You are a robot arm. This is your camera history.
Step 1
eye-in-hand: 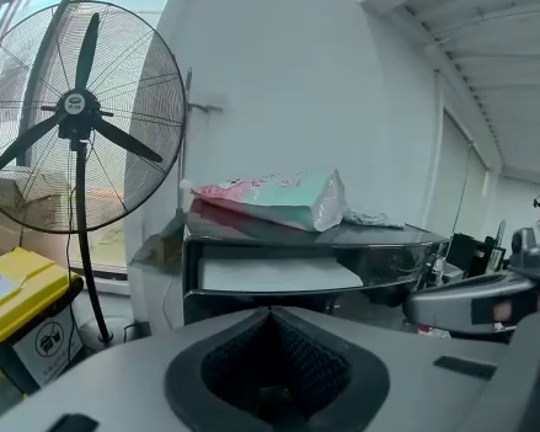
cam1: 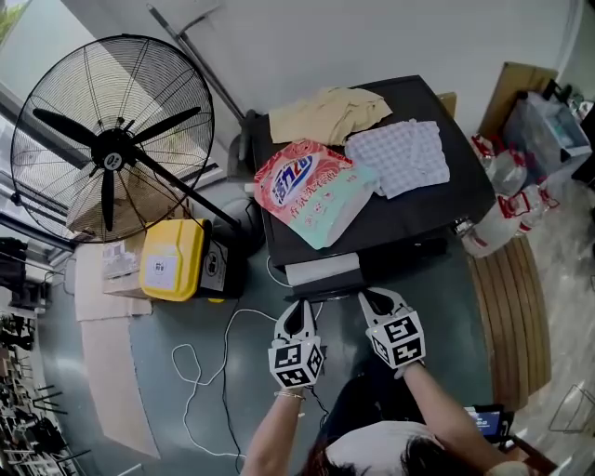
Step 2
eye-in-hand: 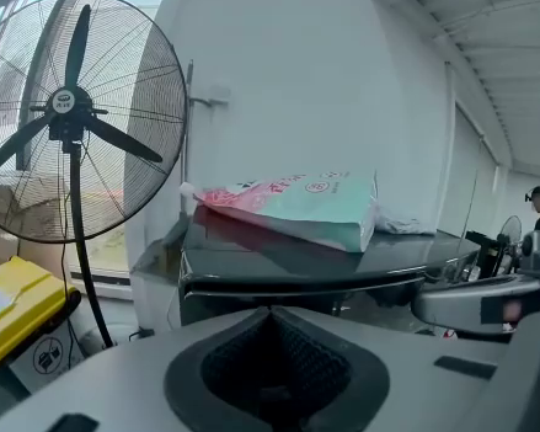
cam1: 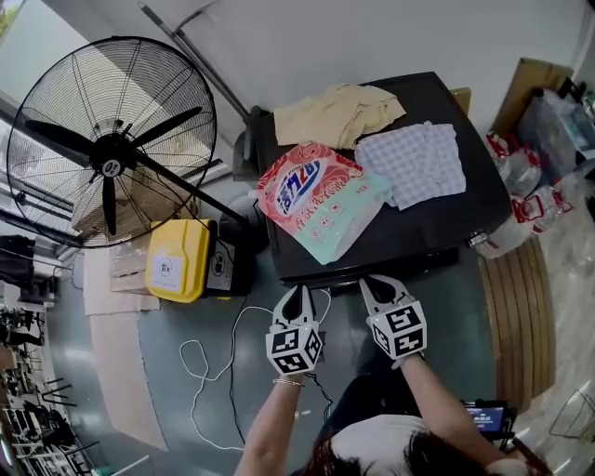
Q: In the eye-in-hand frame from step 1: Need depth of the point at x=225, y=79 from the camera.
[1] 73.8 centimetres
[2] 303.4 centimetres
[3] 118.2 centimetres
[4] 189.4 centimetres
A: 1
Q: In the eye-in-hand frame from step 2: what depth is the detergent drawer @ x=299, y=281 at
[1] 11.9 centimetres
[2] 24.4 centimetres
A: 1
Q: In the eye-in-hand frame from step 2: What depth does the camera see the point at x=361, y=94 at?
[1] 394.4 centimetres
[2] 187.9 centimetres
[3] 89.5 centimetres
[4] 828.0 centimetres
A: 3
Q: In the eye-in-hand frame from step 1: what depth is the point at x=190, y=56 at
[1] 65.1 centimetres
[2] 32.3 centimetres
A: 1
